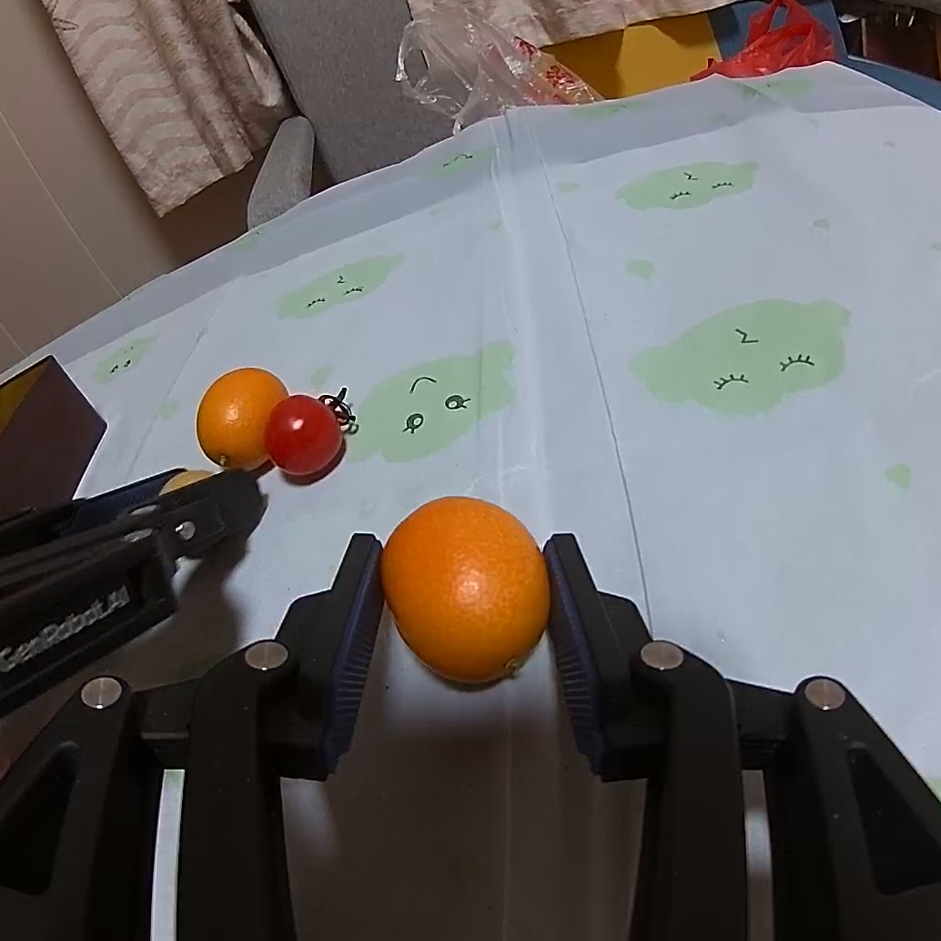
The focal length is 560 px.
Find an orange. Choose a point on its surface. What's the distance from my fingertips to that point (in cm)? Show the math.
Where the fingertips would meet: pixel (465, 554), depth ≈ 12.9 cm
Orange: pixel (465, 589), depth ≈ 10.2 cm
Ahead = object depth - fingertip depth = 10.2 - 12.9 = -2.7 cm
Right of the fingertips ≈ 0.0 cm
Down from the fingertips ≈ -0.1 cm
Distance = sqrt(ahead^2 + right^2 + down^2) = sqrt((-2.7)^2 + 0.0^2 + (-0.1)^2) = 2.7 cm
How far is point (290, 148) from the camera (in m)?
0.669
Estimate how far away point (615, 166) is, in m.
0.273
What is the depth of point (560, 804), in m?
0.088
